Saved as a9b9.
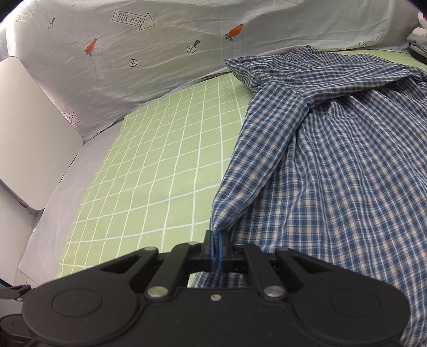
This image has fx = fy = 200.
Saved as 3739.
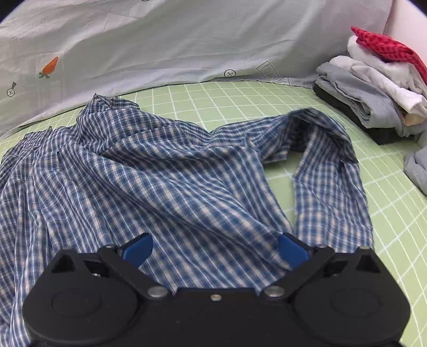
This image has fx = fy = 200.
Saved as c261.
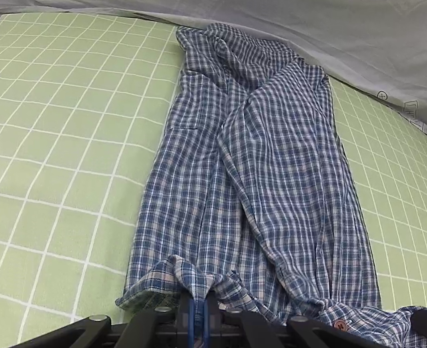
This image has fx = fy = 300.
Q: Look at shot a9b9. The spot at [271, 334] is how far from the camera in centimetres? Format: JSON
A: {"answer_cm": 3.8}
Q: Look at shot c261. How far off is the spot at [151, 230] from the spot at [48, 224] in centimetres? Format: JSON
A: {"answer_cm": 9.4}
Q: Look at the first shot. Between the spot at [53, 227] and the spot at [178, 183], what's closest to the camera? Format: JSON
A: {"answer": "spot at [178, 183]"}
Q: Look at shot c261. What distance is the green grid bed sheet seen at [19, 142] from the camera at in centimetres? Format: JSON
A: {"answer_cm": 27.7}
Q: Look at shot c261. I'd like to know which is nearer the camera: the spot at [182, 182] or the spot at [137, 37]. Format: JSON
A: {"answer": "spot at [182, 182]"}
